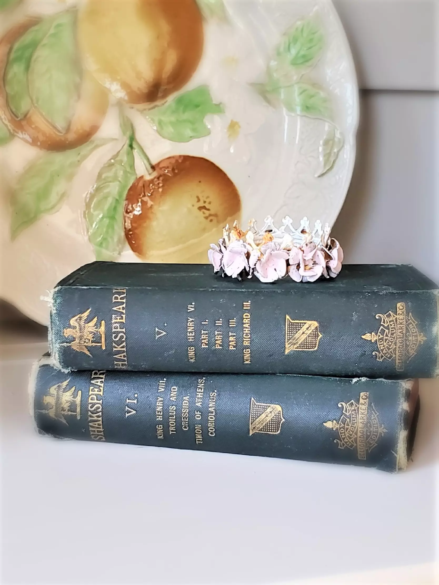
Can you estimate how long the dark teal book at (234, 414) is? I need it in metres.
around 0.149 meters
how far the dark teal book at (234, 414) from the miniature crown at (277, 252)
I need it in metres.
Best guess: 0.066 meters.
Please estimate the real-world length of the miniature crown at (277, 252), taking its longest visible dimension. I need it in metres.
0.055 meters, roughly.
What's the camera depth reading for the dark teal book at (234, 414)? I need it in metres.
The dark teal book at (234, 414) sits about 0.304 meters away.
